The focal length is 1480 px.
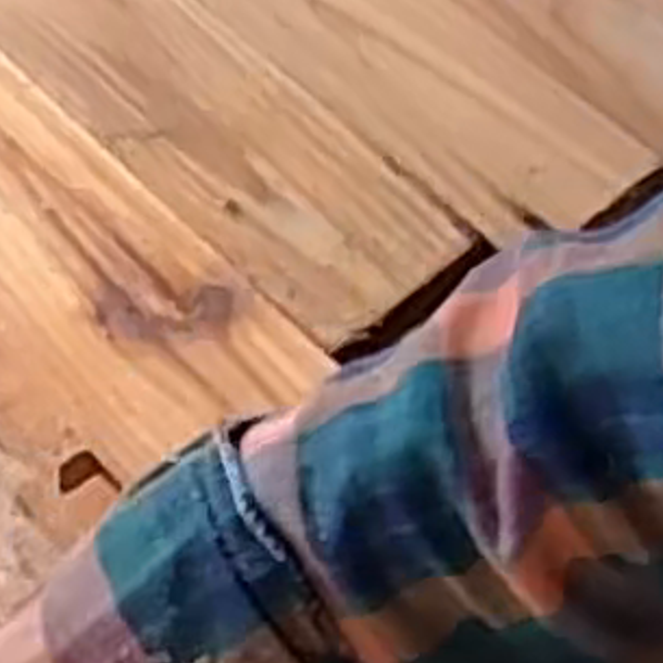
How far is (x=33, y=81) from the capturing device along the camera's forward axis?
0.542 m

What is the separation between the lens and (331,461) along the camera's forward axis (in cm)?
35.6

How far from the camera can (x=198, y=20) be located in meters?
0.562

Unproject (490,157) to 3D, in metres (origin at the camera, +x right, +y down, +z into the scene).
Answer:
(0.056, -0.061, 0.521)

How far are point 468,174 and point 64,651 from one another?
231 millimetres

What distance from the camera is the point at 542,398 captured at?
32.2 centimetres

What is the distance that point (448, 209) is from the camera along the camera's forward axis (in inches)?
20.03

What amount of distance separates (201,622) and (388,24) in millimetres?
284

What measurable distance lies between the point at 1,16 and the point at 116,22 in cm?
4.5

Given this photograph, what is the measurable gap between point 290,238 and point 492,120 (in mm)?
91

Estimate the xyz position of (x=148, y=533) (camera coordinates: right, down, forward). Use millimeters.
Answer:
(-45, 49, 368)

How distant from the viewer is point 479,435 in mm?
347

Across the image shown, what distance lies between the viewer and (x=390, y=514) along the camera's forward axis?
1.131 feet

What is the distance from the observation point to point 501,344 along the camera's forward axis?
1.164ft

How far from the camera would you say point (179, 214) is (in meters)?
0.504

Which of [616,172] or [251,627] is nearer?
[251,627]

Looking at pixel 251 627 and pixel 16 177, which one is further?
pixel 16 177

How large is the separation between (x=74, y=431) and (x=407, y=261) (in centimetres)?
12.1

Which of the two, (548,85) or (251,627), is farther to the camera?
(548,85)

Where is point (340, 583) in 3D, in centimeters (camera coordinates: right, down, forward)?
(0.2, 5.9, 35.2)

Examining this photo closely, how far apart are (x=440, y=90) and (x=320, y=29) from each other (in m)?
0.054
